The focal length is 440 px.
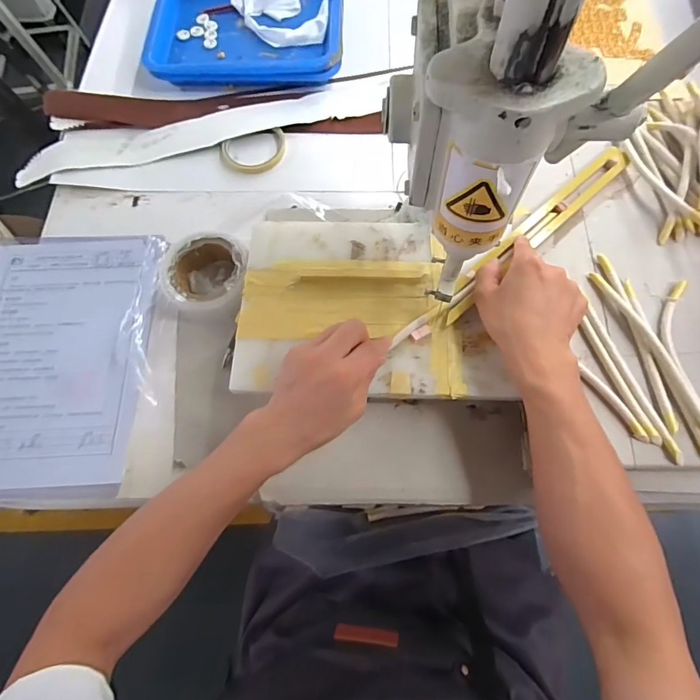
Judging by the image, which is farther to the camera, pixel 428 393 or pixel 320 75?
pixel 320 75

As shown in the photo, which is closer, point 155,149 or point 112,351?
point 112,351

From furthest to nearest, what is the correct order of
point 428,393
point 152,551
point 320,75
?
point 320,75 > point 428,393 > point 152,551

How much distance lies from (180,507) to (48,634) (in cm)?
12.2

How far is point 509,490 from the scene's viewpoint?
0.45 metres

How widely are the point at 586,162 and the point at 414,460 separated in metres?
0.40

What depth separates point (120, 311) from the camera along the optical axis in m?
0.53

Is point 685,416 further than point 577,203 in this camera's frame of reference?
No

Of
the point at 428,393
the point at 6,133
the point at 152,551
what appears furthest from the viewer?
the point at 6,133

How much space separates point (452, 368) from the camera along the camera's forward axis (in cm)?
43.7

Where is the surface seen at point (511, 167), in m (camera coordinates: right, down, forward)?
(0.090, -0.102, 0.232)

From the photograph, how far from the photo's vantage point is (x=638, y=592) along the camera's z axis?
1.089 ft

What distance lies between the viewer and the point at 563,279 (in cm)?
38.5

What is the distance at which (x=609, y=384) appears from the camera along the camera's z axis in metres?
0.42

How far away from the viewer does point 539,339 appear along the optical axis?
1.232 ft

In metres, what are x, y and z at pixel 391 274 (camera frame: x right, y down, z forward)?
(0.046, -0.084, 0.467)

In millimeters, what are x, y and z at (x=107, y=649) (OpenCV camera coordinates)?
(-178, 220, 350)

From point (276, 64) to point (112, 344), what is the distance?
0.46 meters

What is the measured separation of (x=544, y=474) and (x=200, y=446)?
1.125 feet

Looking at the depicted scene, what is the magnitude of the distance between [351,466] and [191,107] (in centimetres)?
55.0

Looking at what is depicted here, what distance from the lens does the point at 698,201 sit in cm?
44.9

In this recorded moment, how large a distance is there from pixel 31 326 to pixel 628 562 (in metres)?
0.65

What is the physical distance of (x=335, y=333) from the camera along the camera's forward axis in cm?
38.6
